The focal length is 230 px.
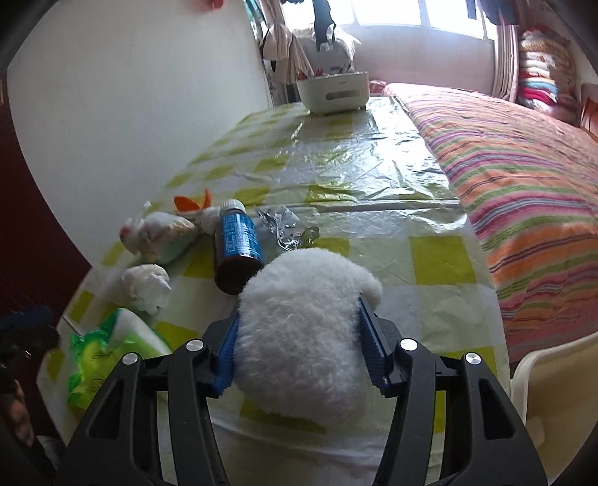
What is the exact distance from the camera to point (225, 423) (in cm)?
11.2

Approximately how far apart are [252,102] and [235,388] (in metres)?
1.40

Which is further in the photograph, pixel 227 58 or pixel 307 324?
pixel 227 58

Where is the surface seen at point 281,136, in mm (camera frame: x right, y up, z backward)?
(-45, 258, -495)

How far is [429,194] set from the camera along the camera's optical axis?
0.776 feet

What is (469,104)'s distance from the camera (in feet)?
1.84

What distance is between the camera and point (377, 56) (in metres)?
1.66

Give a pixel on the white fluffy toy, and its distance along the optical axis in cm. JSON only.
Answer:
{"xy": [303, 329], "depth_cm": 8.6}

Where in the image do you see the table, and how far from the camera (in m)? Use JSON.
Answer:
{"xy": [441, 258], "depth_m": 0.172}

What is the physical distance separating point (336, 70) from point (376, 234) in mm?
1958

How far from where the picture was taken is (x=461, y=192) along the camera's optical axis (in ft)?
0.90

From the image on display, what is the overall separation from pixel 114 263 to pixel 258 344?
0.34m

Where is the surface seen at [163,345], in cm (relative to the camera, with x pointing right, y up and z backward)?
(-10.2, -7.4, -13.6)

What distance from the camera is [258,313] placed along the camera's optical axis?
93 millimetres

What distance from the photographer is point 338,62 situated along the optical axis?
1429 mm

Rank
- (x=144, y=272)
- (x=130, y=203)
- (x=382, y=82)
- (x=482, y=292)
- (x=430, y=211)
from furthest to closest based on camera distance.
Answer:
(x=382, y=82)
(x=130, y=203)
(x=430, y=211)
(x=144, y=272)
(x=482, y=292)

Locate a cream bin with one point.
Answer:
[553, 393]

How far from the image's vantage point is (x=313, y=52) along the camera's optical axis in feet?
4.37

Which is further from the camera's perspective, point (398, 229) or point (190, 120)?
point (190, 120)

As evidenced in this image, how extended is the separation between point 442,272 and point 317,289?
0.414 feet
